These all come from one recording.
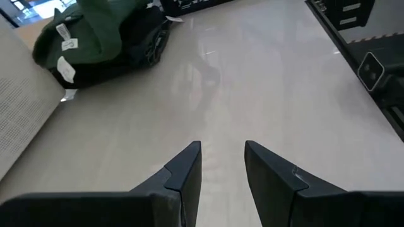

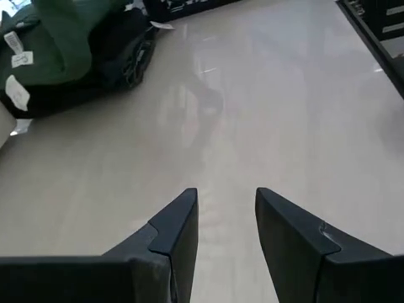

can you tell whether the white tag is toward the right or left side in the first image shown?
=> Left
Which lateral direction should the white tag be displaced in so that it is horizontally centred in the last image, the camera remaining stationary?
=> Right
